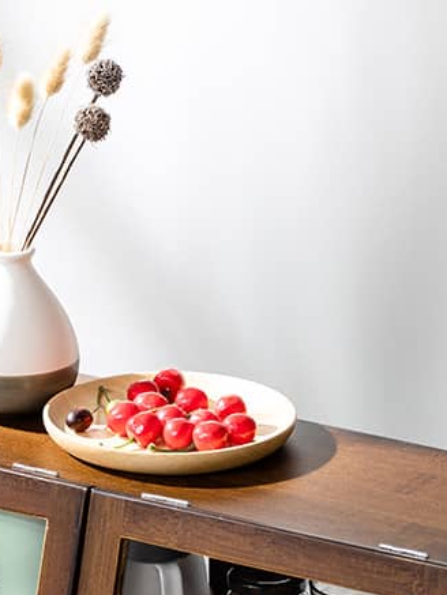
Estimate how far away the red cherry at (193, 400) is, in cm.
281.0
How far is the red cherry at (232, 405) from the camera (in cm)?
279.6
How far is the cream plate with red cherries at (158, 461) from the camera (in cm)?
277.1
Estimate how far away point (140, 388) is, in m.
2.830
